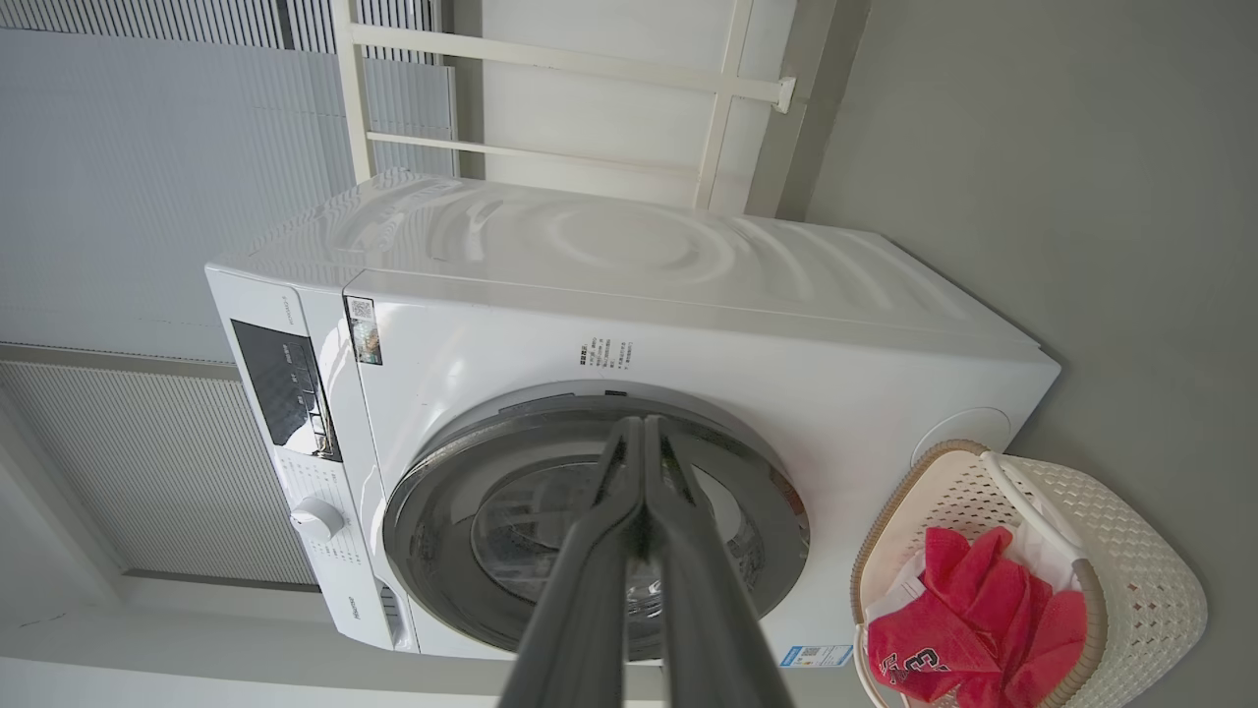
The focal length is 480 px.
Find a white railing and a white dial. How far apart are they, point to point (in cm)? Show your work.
White railing: pixel (722, 85), depth ≈ 106.1 cm
White dial: pixel (316, 519), depth ≈ 55.2 cm
Offset in the image plane ≈ 98.1 cm
Depth offset = 106.1 - 55.2 = 50.9 cm
Distance = sqrt(offset in the image plane^2 + depth offset^2) = sqrt(98.1^2 + 50.9^2) = 110.5 cm
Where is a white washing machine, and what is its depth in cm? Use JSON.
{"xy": [465, 318], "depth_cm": 41.7}
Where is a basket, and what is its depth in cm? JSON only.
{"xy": [967, 493], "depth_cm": 47.7}
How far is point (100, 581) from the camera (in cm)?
174.3
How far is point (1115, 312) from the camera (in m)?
0.42
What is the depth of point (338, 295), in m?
0.41
